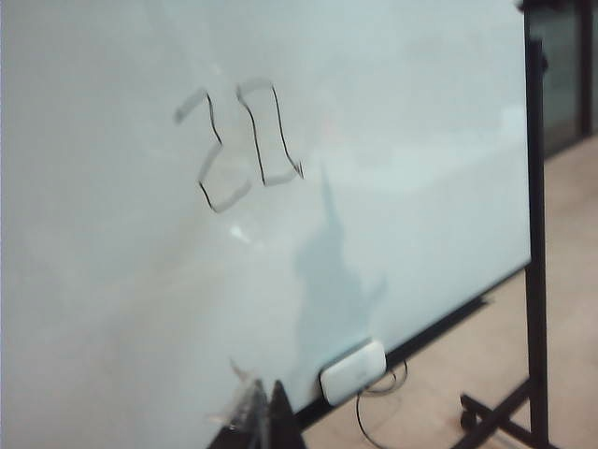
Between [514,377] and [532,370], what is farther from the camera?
[514,377]

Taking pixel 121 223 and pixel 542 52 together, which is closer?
pixel 121 223

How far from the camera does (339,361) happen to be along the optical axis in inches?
27.70

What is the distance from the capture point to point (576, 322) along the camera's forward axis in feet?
5.838

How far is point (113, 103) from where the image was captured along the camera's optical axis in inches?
18.37

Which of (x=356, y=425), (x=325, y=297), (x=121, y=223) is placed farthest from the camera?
(x=356, y=425)

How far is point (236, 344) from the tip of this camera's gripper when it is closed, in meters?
0.537

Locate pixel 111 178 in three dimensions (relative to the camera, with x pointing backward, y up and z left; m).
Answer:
(-0.480, 0.053, 0.220)

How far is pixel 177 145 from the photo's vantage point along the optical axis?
51.3 cm

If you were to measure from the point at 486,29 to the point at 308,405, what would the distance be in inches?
28.68

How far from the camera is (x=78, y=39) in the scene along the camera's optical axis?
0.437 m

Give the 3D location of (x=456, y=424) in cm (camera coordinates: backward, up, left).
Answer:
(-142.9, -66.5, -50.0)

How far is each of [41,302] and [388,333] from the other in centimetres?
55.0

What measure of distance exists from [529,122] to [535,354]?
0.599 m

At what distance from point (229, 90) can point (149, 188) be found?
0.158 meters

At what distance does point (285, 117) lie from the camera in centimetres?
58.4

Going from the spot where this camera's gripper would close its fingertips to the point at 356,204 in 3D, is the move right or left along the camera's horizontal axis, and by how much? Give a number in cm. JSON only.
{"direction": "right", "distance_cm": 8.9}

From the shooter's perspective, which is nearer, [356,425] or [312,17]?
[312,17]

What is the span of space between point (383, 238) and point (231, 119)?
0.334 m

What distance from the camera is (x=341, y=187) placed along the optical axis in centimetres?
65.9

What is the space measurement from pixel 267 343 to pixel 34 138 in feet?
1.309

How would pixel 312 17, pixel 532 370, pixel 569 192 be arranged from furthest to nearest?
pixel 569 192, pixel 532 370, pixel 312 17

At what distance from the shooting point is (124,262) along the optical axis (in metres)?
0.504

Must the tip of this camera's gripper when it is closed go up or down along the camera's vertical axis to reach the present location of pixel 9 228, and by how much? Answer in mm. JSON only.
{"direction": "up", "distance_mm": 35}

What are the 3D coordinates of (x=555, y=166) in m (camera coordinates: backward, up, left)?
(-3.541, 0.486, -2.062)

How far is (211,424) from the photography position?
610mm

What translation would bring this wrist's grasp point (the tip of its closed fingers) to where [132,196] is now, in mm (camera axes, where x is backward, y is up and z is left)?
(-401, 71, 194)
